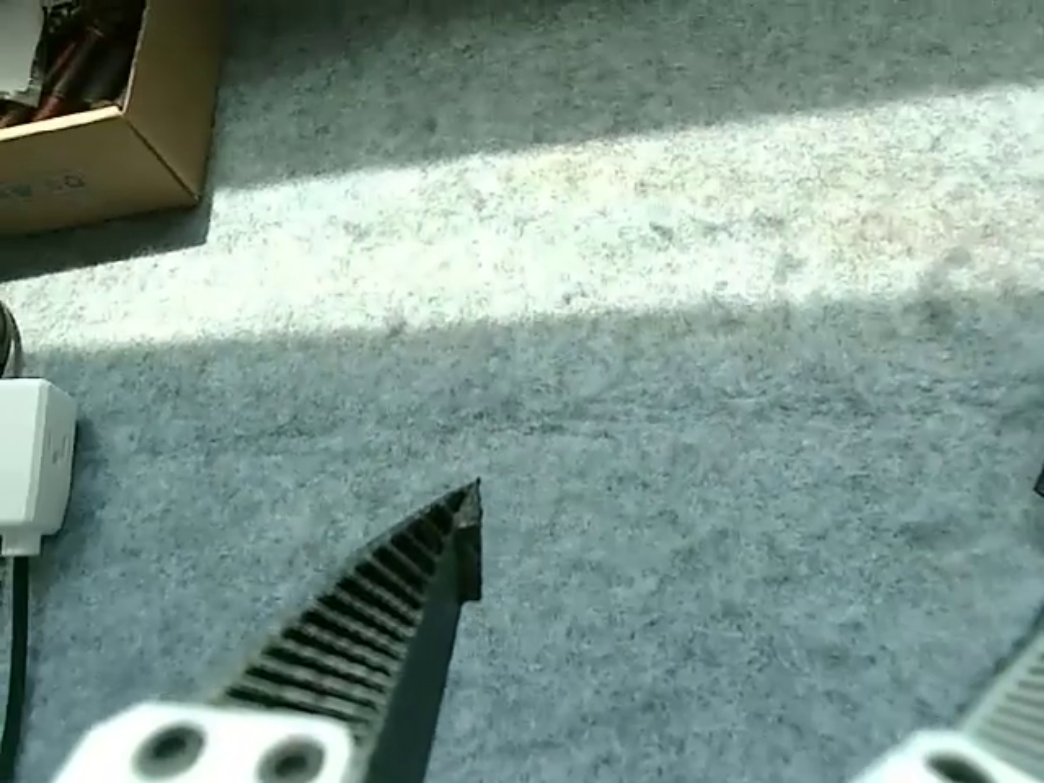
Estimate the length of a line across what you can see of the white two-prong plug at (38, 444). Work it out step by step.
Actual span ≈ 5.6 cm
Edge pixels: (38, 379), (38, 553)
Span in pixels = 553 − 379 = 174 px
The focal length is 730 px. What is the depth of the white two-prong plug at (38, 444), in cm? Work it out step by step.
Depth = focal length × actual span ÷ span in pixels = 730 × 5.6 ÷ 174 = 23.5 cm
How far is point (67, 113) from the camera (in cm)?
31.0
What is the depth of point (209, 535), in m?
0.241
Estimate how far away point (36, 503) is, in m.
0.231
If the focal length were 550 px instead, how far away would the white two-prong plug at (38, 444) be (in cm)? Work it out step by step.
Depth = focal length × actual span ÷ span in pixels = 550 × 5.6 ÷ 174 = 17.7 cm
